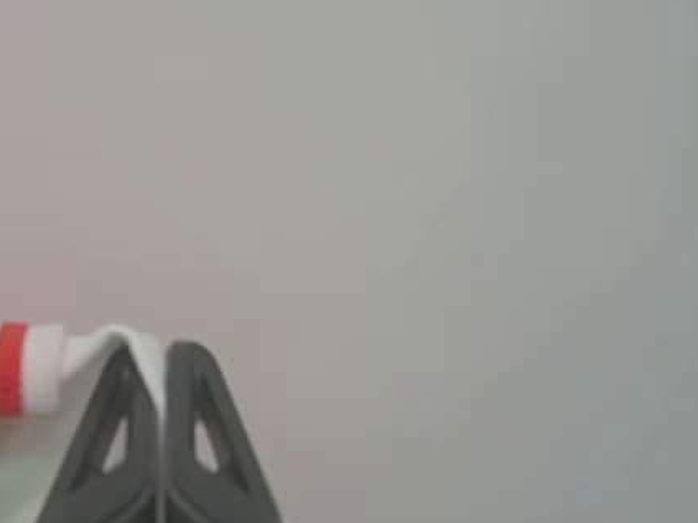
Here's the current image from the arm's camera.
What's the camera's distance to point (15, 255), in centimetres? 28.3 centimetres.
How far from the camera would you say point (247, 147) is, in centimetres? 27.8 centimetres.
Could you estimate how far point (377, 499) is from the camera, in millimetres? 351 millimetres.
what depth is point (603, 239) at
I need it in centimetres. 31.2 centimetres.
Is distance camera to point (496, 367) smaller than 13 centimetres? No.
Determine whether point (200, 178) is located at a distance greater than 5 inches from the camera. Yes.
